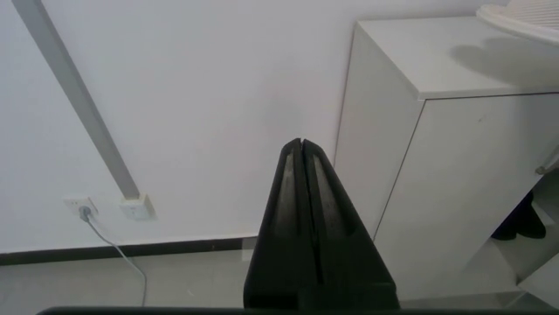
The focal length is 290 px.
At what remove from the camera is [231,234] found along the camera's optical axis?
843 millimetres

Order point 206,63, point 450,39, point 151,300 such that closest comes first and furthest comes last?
point 450,39 → point 206,63 → point 151,300

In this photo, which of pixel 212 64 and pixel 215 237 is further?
pixel 215 237

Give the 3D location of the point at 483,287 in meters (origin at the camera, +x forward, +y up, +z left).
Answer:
(0.686, -0.303, -0.499)

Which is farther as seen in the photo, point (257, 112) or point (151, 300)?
point (151, 300)

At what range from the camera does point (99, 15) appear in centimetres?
43.6

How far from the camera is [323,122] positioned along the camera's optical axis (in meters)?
0.597

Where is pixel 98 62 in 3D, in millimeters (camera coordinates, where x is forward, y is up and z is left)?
(483, 168, 302)

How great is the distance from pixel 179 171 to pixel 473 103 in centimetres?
57.2

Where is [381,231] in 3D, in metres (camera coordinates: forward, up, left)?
(0.429, -0.104, -0.156)

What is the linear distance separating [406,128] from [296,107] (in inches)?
11.07

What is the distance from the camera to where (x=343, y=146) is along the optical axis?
58.4cm

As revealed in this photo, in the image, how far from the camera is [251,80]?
52.3 cm

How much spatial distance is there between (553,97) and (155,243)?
0.902 m

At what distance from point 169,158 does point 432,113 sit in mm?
527

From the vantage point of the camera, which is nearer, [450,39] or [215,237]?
[450,39]

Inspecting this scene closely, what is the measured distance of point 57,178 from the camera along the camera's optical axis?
658 mm

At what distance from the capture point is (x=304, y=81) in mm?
532

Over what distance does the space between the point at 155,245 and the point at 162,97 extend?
0.509m

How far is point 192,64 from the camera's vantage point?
495 millimetres

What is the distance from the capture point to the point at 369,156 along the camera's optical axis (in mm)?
442

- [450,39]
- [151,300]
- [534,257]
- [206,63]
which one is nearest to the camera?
[450,39]

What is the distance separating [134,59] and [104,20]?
67 millimetres
